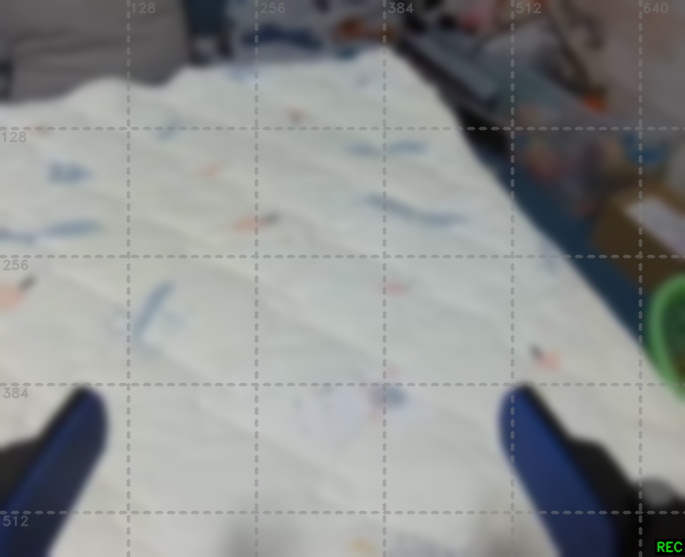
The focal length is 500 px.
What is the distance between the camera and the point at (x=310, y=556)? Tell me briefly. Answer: The depth at the point at (x=310, y=556) is 19.1 centimeters.
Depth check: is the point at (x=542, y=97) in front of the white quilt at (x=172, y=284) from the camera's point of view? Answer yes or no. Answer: No
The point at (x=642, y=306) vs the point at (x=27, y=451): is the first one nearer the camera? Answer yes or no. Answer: No
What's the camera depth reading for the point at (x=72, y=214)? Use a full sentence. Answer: The point at (x=72, y=214) has a depth from the camera of 34.6 centimeters.
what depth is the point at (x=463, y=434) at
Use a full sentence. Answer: Looking through the camera, the point at (x=463, y=434) is about 24.8 centimeters away.
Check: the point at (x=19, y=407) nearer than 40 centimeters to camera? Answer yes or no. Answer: Yes
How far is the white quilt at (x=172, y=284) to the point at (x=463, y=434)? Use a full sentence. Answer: The real-world distance between the white quilt at (x=172, y=284) and the point at (x=463, y=434) is approximately 19.6 centimeters.
